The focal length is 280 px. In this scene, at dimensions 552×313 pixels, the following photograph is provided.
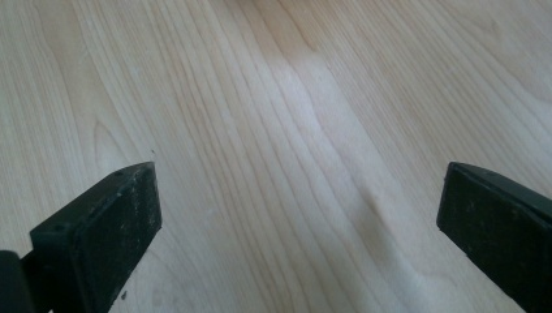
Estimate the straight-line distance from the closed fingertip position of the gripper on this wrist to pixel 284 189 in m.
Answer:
0.03

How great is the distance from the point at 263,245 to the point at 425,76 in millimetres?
123

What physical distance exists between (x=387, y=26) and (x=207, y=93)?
4.30 inches

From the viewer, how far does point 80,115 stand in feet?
0.53

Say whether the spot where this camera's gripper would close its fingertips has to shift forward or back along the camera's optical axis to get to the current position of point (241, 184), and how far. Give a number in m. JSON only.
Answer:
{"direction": "forward", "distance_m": 0.033}

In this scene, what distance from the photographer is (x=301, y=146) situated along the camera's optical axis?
0.486 feet

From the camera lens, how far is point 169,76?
6.44 inches

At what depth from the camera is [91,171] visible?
154mm

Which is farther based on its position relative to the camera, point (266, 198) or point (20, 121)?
point (20, 121)

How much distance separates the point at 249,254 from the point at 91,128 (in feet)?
0.37

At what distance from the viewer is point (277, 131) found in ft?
0.49

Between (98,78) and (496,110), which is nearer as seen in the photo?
(496,110)

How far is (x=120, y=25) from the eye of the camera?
0.17 metres

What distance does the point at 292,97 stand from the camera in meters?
0.15

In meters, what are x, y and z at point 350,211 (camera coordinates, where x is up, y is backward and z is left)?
(-0.027, -0.138, -0.037)

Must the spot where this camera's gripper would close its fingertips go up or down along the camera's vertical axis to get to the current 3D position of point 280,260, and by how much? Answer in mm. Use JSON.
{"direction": "down", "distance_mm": 43}

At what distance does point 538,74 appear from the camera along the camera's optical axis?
14.8 centimetres

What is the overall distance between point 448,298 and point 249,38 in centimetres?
16.7

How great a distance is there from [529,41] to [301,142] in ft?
0.45

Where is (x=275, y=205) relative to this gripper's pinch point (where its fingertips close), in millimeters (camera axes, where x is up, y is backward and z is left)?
(-18, -30, 9)

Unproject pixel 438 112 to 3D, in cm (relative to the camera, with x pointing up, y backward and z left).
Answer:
(2.3, -14.7, -8.5)

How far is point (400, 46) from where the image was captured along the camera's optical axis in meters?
0.16

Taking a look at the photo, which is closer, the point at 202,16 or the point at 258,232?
the point at 258,232

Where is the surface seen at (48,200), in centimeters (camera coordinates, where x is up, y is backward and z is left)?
(-2.4, -15.2, 12.3)

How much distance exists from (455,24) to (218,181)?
158 millimetres
